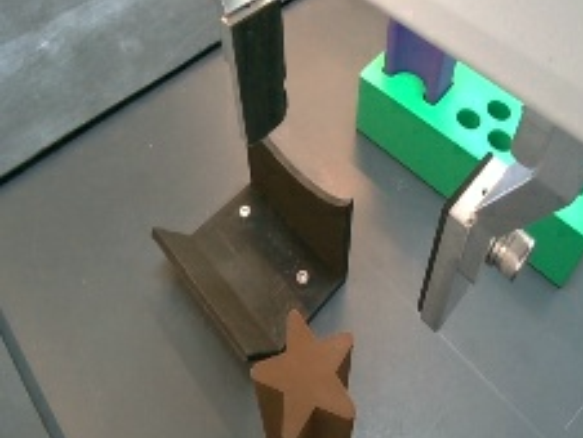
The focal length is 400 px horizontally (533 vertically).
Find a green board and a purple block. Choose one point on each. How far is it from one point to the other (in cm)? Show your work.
Green board: pixel (414, 127), depth: about 37.4 cm
Purple block: pixel (414, 60), depth: about 37.6 cm
Gap in the image plane: about 4.8 cm
Depth gap = 37.6 - 37.4 = 0.2 cm
Total distance = sqrt(gap in the image plane^2 + depth gap^2) = sqrt(4.8^2 + 0.2^2) = 4.8 cm
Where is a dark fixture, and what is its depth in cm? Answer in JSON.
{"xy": [261, 246], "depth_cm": 35.1}
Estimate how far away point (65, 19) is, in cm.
41.0
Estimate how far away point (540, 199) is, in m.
0.09
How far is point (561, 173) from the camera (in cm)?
8.4
